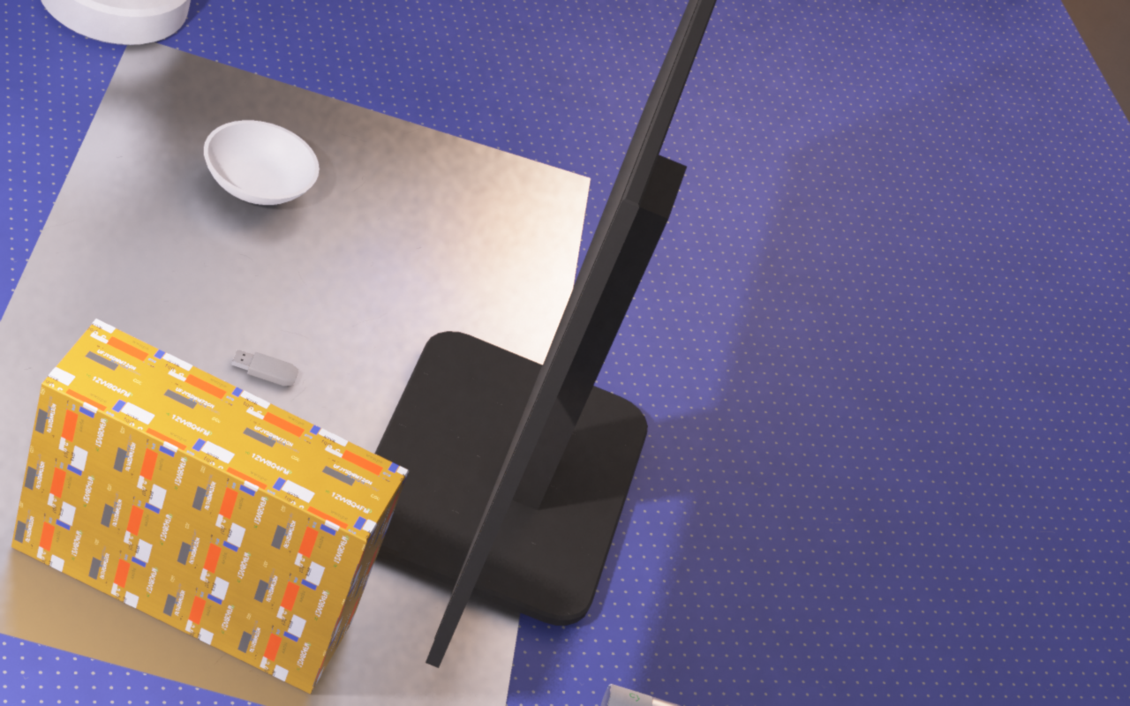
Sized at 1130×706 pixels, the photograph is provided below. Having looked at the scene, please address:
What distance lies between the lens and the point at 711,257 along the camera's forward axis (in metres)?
1.671

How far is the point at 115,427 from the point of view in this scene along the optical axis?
1.177 m

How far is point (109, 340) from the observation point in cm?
121.2

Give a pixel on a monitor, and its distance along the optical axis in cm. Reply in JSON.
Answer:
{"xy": [491, 394], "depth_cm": 147.4}

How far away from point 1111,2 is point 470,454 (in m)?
2.748

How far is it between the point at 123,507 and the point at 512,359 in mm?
371

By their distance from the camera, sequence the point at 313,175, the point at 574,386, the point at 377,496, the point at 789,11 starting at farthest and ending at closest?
the point at 789,11, the point at 313,175, the point at 574,386, the point at 377,496

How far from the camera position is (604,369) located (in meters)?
1.543

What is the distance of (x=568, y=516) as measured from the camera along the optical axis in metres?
1.415

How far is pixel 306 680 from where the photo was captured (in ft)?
4.125

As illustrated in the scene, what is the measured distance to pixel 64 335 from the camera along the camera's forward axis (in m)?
1.406

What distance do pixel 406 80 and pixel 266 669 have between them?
611 millimetres

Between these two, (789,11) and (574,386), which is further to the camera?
(789,11)

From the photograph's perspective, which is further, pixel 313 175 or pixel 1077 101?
pixel 1077 101

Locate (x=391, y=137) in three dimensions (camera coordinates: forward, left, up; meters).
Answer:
(1.654, 0.136, 0.170)

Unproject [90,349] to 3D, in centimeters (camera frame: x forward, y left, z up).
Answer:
(120.2, 27.1, 0.2)

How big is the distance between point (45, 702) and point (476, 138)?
2.124 feet

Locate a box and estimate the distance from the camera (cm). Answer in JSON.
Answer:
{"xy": [202, 504], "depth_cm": 119.2}

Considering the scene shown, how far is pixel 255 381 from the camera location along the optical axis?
4.688 ft
